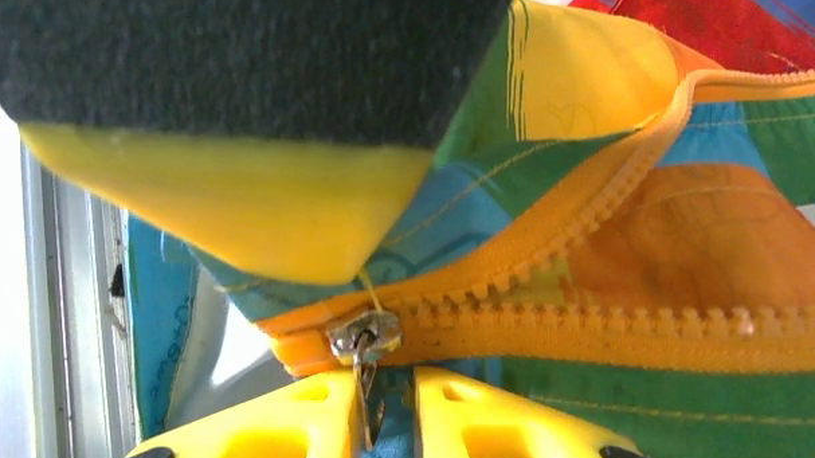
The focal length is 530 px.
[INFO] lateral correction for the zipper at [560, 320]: 3 centimeters right
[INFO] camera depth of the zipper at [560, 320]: 9 centimeters
